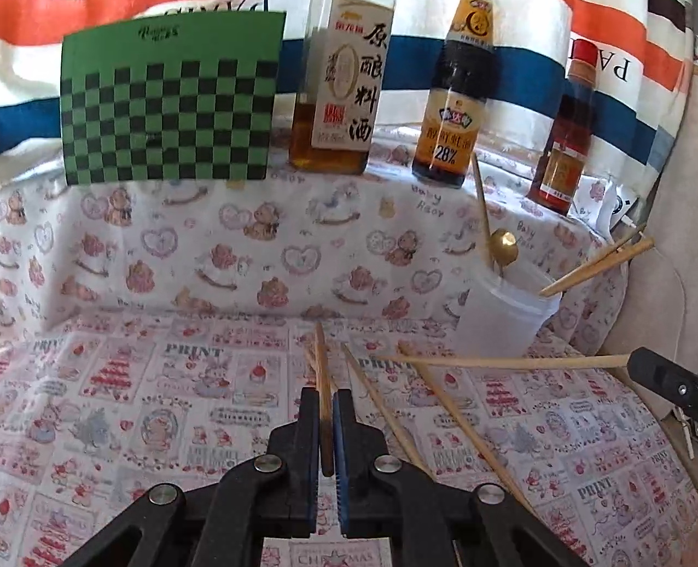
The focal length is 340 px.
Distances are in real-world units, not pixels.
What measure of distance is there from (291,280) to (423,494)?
267 mm

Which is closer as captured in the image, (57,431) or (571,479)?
(57,431)

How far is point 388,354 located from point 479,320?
0.309 ft

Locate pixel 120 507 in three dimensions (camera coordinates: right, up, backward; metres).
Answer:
(-0.138, -0.135, -0.135)

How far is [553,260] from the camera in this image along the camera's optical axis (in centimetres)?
37.0

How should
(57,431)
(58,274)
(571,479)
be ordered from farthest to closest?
1. (58,274)
2. (571,479)
3. (57,431)

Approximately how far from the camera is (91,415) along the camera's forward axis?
0.600 feet

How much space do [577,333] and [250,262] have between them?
517 millimetres

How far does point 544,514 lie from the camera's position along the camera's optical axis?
181 mm

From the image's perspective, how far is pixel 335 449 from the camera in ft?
0.29

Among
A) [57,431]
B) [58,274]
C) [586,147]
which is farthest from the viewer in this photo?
[586,147]

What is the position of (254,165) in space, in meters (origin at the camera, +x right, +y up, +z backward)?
(-0.069, 0.089, -0.233)

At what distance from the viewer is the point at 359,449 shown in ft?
0.27

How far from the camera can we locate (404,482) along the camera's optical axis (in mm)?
70

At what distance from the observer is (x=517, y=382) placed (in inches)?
12.39

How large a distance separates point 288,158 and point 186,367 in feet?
0.68

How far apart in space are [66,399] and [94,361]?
48mm

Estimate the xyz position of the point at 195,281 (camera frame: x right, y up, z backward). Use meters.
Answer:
(-0.145, 0.004, -0.295)

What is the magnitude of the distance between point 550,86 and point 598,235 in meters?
0.23

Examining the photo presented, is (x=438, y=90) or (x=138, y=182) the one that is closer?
(x=138, y=182)

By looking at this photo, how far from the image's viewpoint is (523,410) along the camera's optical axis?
278mm

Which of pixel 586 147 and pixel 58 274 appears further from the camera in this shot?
pixel 586 147

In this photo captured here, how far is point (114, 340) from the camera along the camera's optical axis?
0.839 ft
